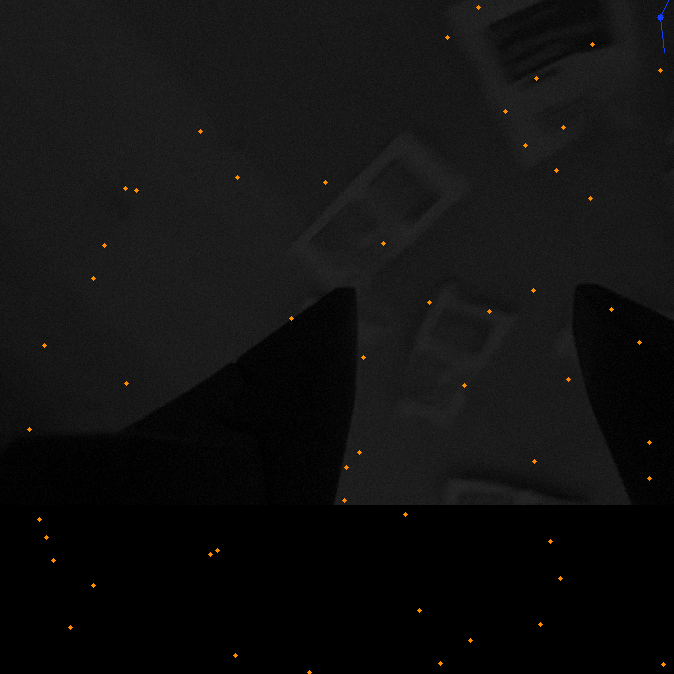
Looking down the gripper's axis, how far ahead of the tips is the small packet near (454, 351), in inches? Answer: 3.6 inches.
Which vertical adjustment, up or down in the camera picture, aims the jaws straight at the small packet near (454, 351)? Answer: Down.
